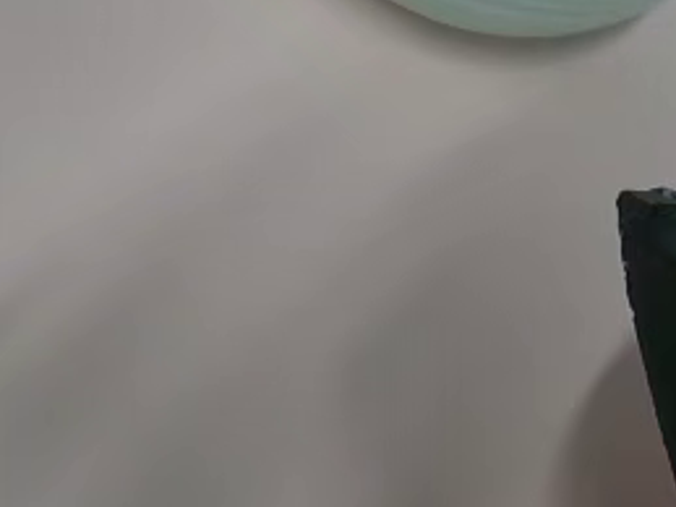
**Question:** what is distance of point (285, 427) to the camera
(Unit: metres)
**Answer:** 0.207 m

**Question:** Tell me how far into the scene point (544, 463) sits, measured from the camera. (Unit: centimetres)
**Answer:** 22.1 cm

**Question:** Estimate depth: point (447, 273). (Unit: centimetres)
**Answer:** 23.7 cm

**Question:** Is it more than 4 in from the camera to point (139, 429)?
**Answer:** yes

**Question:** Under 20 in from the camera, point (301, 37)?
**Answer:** yes

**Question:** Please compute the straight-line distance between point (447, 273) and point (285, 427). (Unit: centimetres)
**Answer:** 5.4 cm

